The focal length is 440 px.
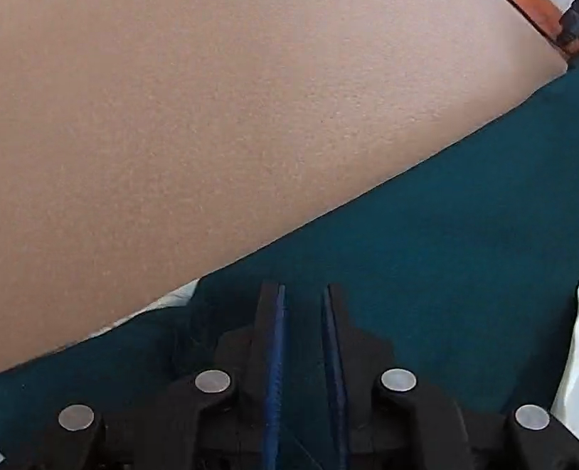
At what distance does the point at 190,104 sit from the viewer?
0.546ft

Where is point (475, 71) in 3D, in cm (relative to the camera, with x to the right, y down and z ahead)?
(10.6, -9.0, 21.9)

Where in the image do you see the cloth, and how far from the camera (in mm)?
(436,249), 153 mm

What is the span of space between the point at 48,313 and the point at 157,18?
0.473ft

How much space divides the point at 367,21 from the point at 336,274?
151 mm

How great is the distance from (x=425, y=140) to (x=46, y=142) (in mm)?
159

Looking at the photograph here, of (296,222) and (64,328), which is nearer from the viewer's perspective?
(64,328)

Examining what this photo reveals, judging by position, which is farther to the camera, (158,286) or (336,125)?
(336,125)

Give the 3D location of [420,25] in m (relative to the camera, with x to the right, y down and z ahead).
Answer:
(0.077, -0.120, 0.226)

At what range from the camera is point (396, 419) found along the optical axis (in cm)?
7.7

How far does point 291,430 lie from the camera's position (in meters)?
0.118

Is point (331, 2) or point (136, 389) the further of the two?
point (331, 2)

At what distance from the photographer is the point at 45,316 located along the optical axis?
0.398 feet

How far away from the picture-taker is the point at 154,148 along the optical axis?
155 millimetres

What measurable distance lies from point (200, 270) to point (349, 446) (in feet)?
0.271

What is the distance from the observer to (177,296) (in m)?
0.132

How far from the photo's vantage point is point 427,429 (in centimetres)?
6.9

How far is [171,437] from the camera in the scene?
68 mm
